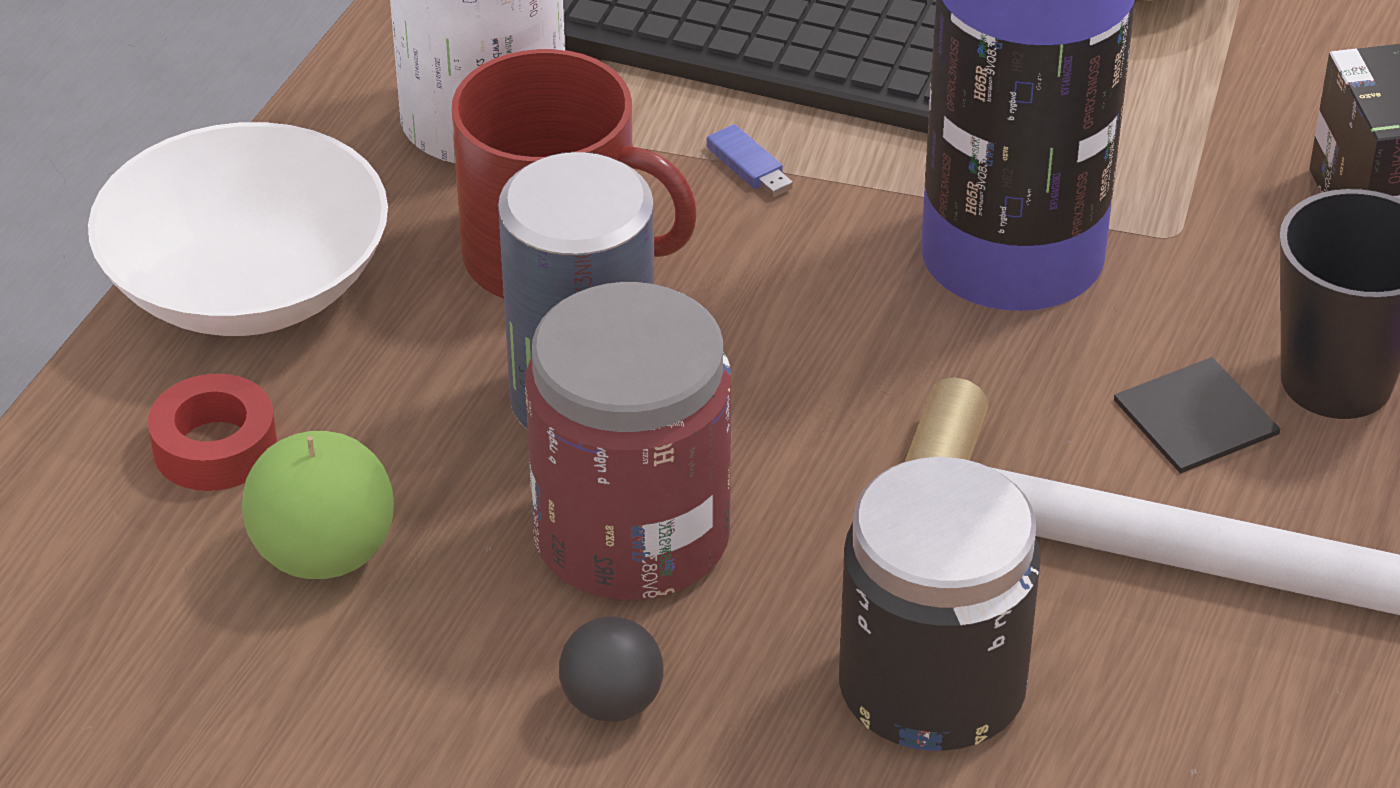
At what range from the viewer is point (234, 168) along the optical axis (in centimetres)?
150.7

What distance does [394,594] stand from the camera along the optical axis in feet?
4.393

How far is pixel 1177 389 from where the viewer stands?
1.425 metres

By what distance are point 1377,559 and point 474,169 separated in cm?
43.8

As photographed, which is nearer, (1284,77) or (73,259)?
(1284,77)

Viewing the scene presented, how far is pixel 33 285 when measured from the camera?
2.651 m

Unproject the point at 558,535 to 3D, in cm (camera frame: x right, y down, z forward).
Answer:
(-5.9, 5.9, 131.9)

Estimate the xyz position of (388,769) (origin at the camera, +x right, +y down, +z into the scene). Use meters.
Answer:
(-0.126, 0.152, 1.270)

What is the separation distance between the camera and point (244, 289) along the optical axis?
147.5 cm

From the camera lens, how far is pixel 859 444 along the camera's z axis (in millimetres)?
1405

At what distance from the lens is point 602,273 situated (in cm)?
133.0

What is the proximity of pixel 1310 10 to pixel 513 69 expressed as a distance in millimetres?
441

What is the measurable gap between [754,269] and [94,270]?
129.3 cm

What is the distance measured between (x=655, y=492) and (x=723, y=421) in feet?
0.134

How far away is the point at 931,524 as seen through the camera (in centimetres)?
122.8

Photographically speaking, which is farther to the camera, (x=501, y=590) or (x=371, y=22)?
(x=371, y=22)

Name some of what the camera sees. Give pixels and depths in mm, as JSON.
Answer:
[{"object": "ball", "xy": [611, 669], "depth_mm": 1258}]

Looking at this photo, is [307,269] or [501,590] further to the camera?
[307,269]
